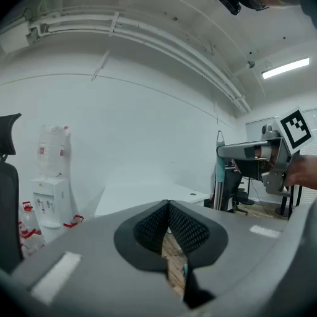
Tell me if point 196,91 is farther away than point 239,110. (yes/no) No
Tell me if point 141,204 is farther away than point 215,90. (yes/no) No
Tell me if point 248,210 is farther away than point 197,78. (yes/no) No
Give me the depth of point 202,180. Roughly is fine. 5 ft
Estimate how far point 202,180 lies from point 197,78 in the physical scene. Roughly is fine. 7 ft
